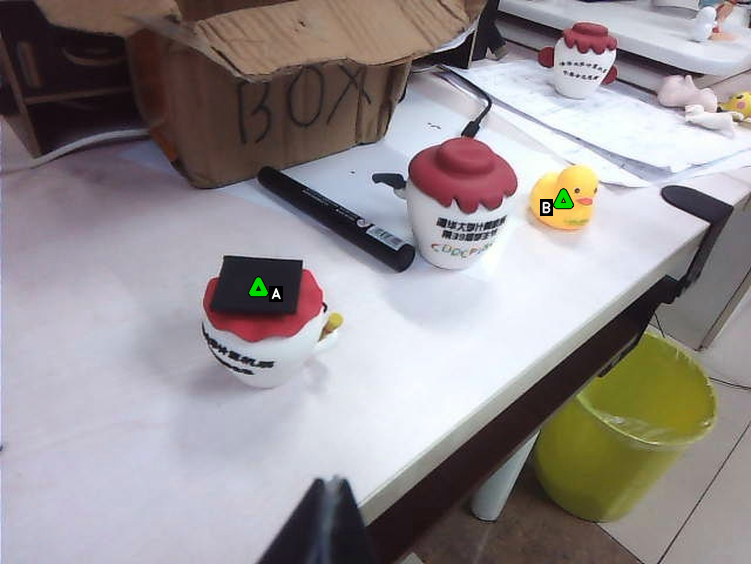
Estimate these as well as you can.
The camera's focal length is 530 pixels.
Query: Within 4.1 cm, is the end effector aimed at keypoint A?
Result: No
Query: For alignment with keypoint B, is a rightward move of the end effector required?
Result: Yes
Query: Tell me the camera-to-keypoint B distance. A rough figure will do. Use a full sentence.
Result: Looking through the camera, keypoint B is about 37 cm away.
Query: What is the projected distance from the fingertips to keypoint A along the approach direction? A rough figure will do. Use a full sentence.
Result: The remaining forward travel before the fingers are even with keypoint A is 13 cm.
